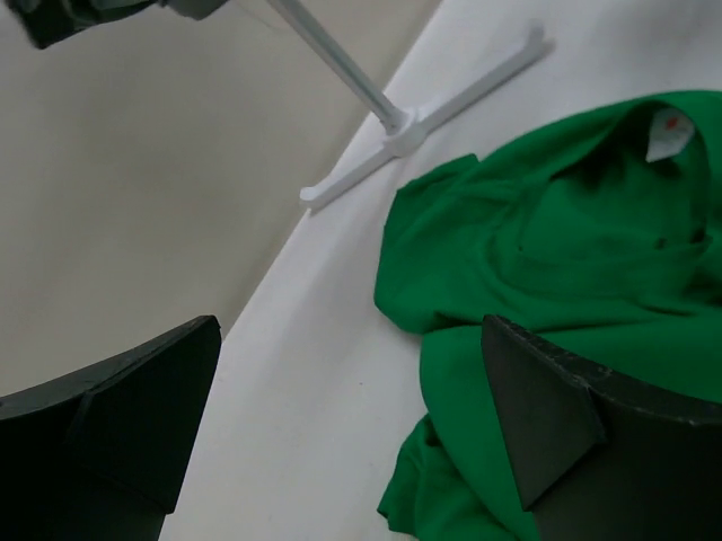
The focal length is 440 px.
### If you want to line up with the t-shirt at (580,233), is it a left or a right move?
Right

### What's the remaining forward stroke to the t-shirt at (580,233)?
106 millimeters

